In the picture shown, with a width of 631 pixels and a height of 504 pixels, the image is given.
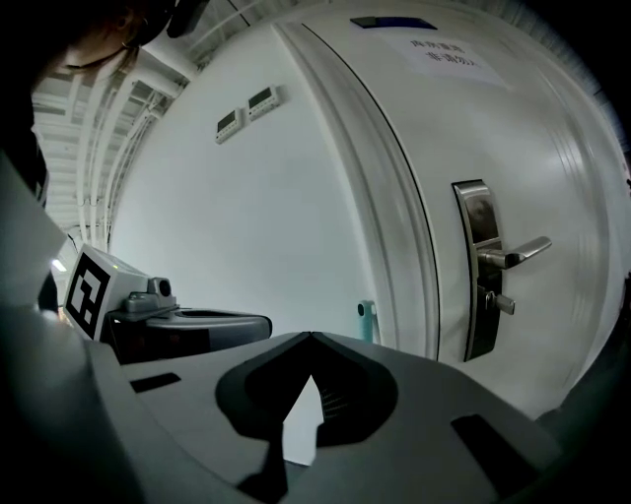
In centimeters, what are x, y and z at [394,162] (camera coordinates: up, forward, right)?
(14.4, 19.9, 12.6)

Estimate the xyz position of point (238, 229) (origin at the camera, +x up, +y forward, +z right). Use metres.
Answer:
(0.051, 0.301, -0.168)

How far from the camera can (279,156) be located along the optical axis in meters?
0.26

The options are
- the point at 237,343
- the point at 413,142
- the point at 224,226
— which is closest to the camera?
the point at 237,343

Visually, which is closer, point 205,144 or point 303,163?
point 303,163

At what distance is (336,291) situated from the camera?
0.25 meters

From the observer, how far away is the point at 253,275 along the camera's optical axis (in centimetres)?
29.9

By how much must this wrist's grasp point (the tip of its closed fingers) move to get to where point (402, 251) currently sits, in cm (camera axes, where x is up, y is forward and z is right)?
(5.6, 9.4, 13.5)

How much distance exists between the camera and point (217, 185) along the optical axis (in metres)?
0.31

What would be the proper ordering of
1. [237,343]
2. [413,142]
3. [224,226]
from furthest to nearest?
[224,226] > [413,142] > [237,343]

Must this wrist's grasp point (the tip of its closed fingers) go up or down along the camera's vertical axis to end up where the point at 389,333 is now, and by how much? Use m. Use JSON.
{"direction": "down", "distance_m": 0.077}

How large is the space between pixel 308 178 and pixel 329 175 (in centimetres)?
4.0

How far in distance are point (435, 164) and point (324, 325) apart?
344 mm

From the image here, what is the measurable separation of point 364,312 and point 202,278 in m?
0.41

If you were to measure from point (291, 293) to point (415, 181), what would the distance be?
293 millimetres

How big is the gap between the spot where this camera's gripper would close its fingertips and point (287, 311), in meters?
0.20

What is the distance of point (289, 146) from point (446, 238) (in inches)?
12.89

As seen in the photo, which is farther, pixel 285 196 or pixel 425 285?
pixel 285 196

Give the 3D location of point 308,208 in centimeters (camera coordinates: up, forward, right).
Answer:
(8.0, 25.6, -1.3)

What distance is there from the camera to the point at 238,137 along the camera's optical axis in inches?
11.25

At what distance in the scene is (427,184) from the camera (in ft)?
0.64

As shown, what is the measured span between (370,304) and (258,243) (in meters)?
0.24

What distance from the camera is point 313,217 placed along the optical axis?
0.837 ft

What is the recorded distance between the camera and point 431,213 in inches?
7.78

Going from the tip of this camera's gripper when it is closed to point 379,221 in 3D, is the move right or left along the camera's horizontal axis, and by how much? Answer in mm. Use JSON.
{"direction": "right", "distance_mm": 97}

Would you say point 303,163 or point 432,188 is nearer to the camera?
point 432,188

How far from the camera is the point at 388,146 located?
7.83 inches
